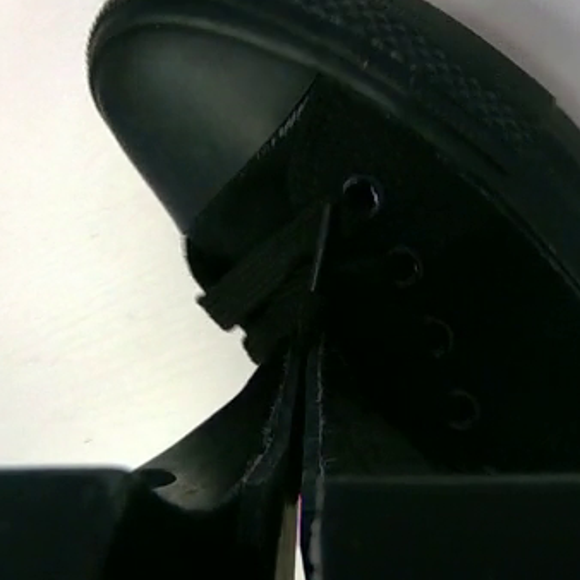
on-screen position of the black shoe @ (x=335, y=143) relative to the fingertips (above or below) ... above
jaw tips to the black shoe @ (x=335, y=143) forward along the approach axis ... 25mm
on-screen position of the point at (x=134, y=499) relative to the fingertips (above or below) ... below
